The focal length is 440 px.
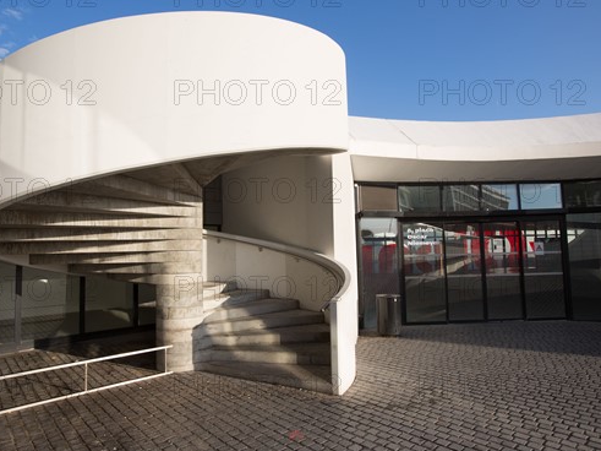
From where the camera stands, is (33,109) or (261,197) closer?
(33,109)

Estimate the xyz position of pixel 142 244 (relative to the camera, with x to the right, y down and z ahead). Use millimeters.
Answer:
(-2342, 281, 6434)

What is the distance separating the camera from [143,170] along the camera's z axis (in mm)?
5502

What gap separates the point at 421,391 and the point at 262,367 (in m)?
2.16

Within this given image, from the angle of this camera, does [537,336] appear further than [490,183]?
No

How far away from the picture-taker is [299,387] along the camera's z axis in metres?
5.58

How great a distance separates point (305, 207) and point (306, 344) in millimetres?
2967

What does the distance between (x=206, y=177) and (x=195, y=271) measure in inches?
57.0

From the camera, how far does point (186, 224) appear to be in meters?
6.57

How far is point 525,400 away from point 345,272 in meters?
2.81

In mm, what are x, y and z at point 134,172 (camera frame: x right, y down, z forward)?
(-2102, -672, 5472)

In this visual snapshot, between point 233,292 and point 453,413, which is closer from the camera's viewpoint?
point 453,413

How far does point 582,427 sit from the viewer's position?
14.3 feet

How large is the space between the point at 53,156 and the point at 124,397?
309cm

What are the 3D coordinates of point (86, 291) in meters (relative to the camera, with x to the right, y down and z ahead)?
(-4.65, 1.42, 9.40)

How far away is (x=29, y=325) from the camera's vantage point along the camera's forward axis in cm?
868

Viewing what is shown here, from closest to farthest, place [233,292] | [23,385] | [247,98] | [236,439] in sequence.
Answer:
[236,439], [247,98], [23,385], [233,292]

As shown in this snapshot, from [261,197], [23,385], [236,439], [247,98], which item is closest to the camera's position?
[236,439]

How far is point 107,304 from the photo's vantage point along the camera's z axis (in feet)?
32.0

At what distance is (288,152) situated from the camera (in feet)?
18.9

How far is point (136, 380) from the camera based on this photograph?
19.9 ft

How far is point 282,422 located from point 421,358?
3.30 m

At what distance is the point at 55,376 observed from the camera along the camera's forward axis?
21.7 feet
